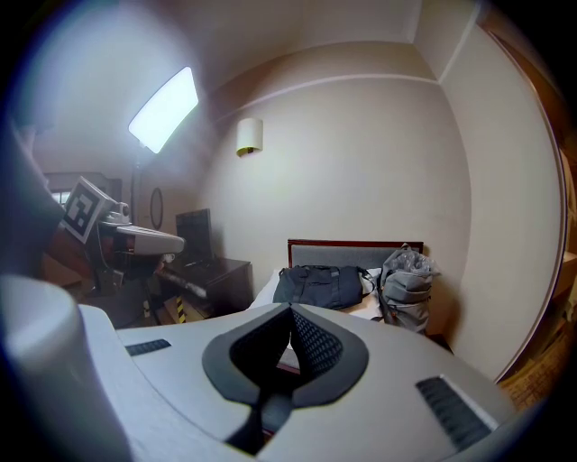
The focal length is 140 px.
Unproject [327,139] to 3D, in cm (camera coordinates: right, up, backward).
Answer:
(26.9, 64.9, -78.9)

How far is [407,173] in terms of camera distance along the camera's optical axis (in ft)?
2.08

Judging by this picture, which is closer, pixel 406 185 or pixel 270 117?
pixel 406 185

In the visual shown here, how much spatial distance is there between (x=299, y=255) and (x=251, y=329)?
88.9cm

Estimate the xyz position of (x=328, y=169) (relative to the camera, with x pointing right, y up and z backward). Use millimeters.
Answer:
(266, 433, -818)

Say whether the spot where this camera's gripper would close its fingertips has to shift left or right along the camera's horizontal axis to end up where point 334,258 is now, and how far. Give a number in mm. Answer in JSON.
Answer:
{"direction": "right", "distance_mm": 310}

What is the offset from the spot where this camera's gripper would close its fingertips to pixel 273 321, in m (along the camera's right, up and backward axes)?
(-0.002, -0.003, 0.028)

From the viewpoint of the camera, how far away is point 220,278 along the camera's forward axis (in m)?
0.89

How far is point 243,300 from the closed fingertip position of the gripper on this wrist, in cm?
126.4

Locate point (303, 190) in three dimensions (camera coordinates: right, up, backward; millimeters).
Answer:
(106, 305, -902)

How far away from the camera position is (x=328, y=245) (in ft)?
2.83

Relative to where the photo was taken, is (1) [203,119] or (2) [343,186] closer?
(2) [343,186]

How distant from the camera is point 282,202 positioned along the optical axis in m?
0.97

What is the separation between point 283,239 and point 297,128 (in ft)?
2.77

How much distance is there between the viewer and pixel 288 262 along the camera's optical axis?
1.01 metres

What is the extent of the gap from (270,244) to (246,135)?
35.13 inches

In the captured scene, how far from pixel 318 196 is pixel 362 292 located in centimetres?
62.5

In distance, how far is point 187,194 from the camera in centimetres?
149.2

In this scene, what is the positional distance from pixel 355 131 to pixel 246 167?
87.9 cm

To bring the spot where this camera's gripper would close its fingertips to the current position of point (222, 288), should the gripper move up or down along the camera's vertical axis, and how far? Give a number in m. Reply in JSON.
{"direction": "down", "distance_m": 0.341}

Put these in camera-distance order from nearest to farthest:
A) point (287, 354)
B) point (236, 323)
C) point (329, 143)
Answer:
point (236, 323) → point (287, 354) → point (329, 143)

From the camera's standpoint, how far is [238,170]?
1105mm

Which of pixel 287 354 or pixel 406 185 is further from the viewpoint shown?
pixel 406 185

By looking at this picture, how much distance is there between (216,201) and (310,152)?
99.4 cm

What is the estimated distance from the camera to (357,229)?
2.620ft

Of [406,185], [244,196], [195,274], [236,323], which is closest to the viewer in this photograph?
[236,323]

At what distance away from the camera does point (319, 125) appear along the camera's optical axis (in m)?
0.79
